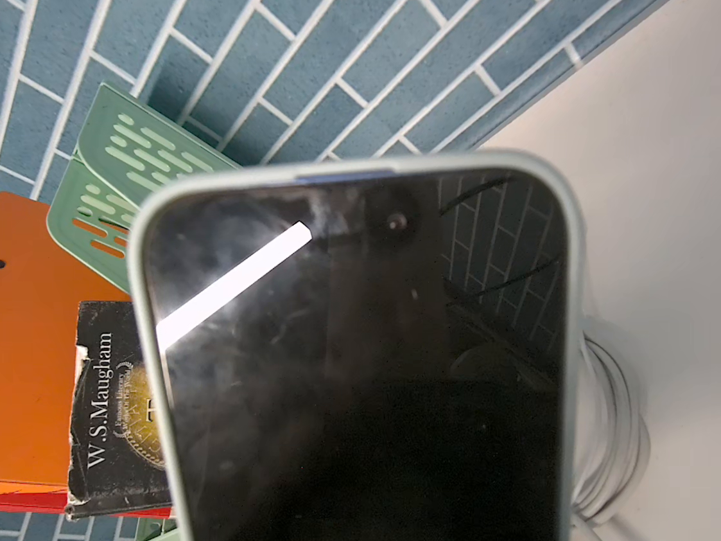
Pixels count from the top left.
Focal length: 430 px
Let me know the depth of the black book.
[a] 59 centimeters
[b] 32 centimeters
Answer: b
